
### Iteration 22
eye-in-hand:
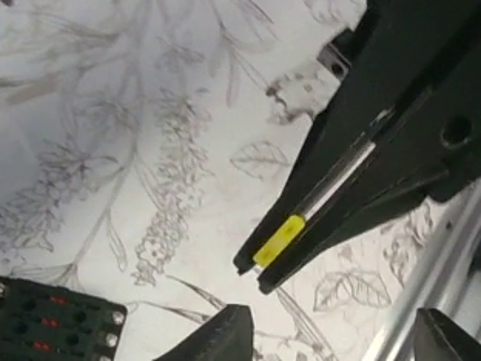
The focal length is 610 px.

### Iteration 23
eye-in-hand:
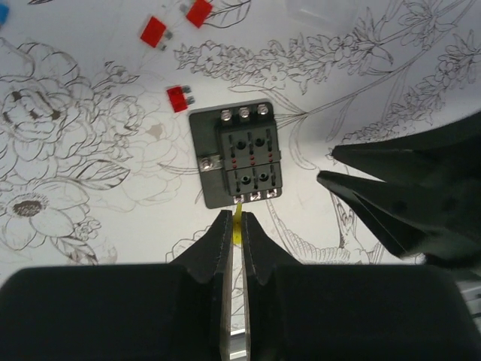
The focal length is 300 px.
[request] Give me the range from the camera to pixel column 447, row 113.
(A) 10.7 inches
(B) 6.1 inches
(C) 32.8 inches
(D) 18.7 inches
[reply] A
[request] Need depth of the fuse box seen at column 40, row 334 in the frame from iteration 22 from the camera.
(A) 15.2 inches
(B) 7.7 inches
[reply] A
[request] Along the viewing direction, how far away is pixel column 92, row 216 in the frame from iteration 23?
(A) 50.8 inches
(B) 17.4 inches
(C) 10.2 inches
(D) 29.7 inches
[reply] C
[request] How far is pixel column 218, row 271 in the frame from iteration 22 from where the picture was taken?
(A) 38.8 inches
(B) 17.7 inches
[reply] B
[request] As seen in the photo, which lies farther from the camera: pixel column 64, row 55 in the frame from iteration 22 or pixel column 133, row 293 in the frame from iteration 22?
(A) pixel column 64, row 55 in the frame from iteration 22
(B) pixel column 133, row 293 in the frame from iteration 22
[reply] A
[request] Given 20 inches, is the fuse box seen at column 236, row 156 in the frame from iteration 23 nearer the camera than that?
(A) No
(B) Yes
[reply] B
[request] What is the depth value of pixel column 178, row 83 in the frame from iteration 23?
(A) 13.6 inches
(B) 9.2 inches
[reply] B
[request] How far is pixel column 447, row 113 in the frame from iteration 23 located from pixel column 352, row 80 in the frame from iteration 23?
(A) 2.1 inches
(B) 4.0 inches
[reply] B
